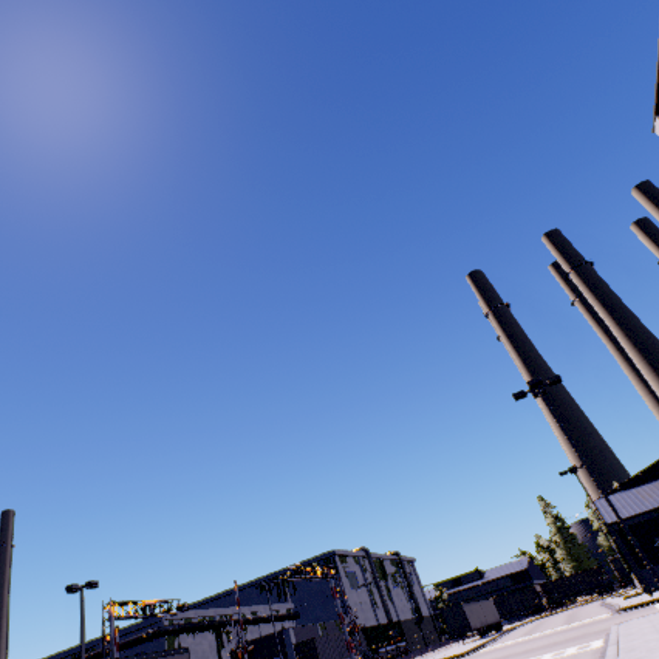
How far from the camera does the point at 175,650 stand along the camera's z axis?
68.8 ft

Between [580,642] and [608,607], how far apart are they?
32.2 metres

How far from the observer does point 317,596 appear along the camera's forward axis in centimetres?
8265

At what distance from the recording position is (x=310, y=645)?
52932 mm

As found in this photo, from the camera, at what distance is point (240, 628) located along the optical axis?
110 ft

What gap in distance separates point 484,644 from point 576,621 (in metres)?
8.25

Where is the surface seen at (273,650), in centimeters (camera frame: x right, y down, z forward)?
(-829, 4019, 6619)

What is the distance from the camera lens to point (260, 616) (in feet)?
241

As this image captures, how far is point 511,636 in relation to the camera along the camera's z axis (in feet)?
175

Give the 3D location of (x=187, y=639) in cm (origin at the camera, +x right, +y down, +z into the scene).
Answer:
(-1792, 3670, 6092)

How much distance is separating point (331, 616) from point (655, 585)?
46.9 m

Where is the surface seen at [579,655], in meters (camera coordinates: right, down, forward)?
(8.92, 11.95, 21.15)

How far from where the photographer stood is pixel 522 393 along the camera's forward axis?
27.1 m

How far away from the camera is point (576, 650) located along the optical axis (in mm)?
23146

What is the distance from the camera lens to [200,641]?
62691mm
